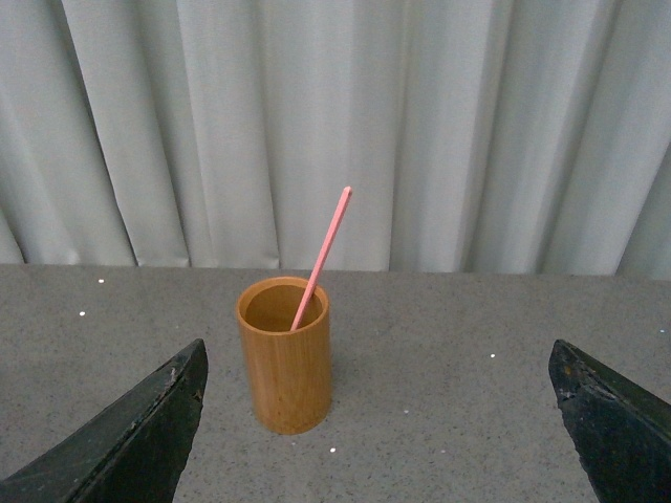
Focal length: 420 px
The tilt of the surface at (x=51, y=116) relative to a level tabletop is 90°.
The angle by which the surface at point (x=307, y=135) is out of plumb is 0°.
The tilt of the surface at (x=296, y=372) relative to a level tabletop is 90°.
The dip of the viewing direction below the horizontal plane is 31°.
